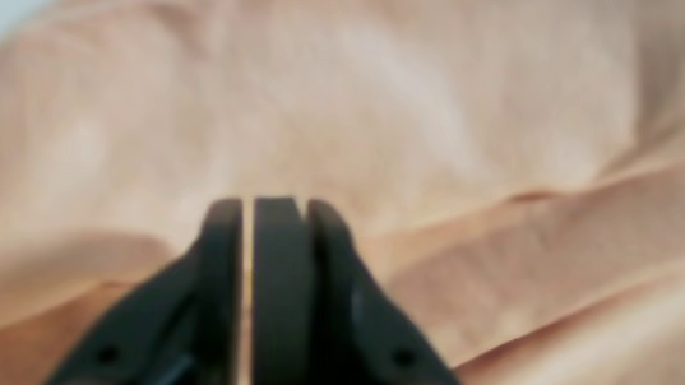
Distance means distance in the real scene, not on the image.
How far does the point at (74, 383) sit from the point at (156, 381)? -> 1.0 cm
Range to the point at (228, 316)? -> 9.1 cm
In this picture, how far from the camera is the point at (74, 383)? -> 7.5 cm
